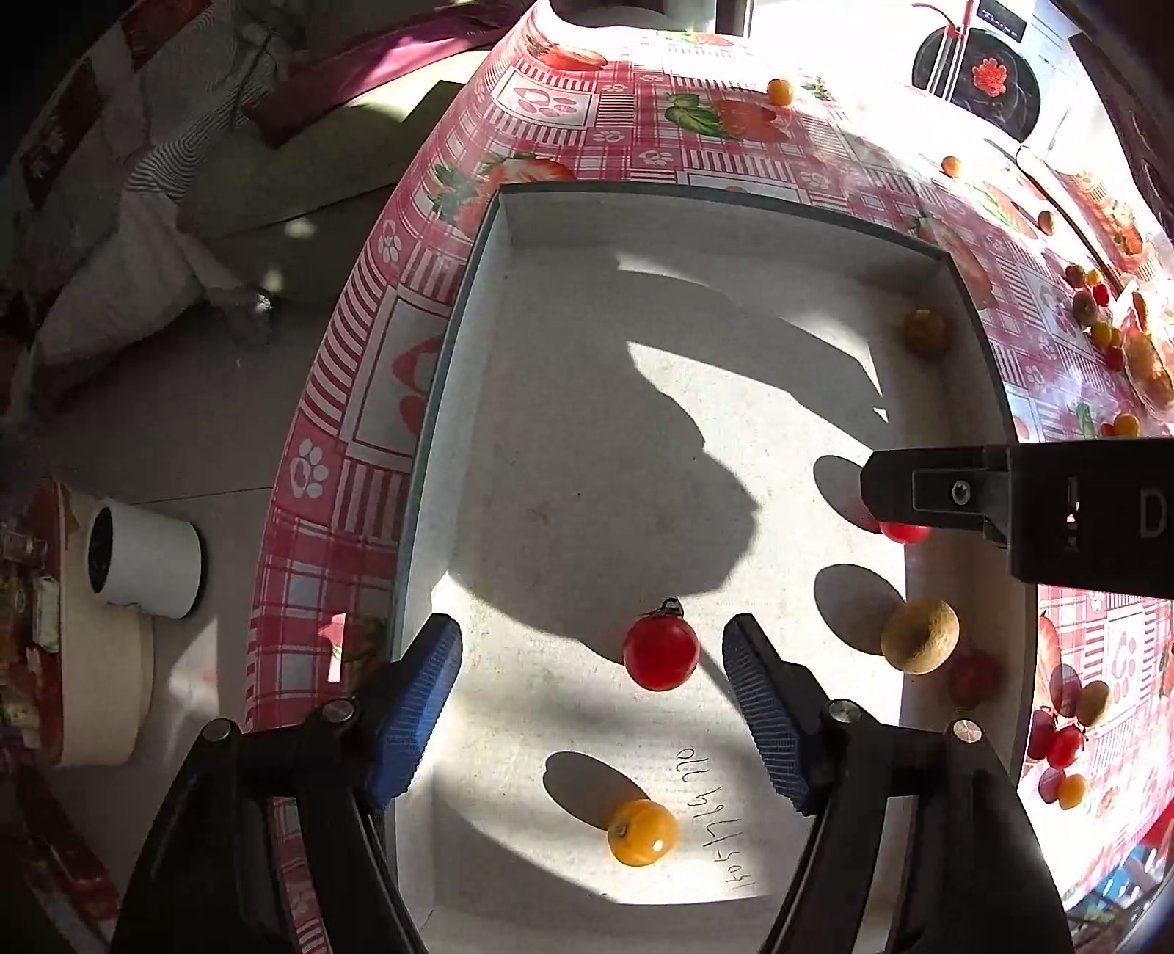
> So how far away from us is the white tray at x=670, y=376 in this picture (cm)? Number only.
16.3
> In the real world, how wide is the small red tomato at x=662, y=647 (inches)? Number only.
0.9
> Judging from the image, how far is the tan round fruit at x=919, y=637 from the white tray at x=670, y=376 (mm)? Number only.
127
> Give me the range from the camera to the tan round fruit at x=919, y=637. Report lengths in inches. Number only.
4.3
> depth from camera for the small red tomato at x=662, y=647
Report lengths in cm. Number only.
11.8
